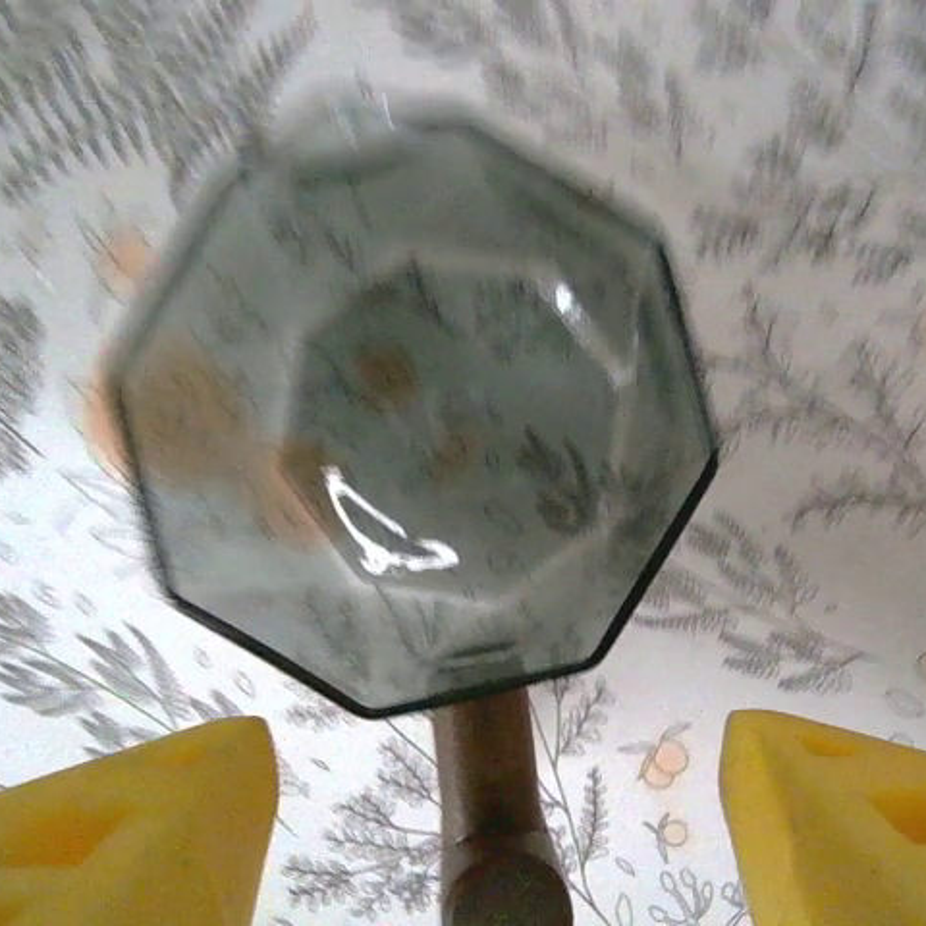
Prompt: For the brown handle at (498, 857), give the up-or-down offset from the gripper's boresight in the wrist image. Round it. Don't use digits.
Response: three centimetres down

